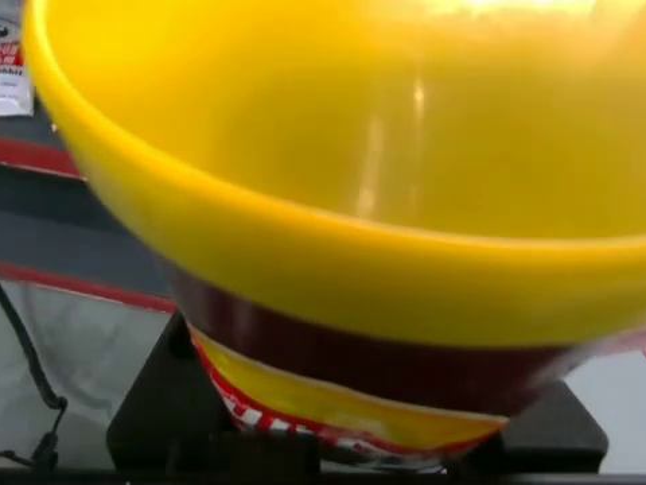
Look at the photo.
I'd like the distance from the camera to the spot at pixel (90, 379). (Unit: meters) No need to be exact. Approximately 0.95 m
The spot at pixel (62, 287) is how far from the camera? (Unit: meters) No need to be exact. Approximately 0.95 m
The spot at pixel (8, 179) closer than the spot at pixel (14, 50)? No
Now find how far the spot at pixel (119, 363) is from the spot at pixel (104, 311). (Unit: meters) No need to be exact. Approximately 0.13 m
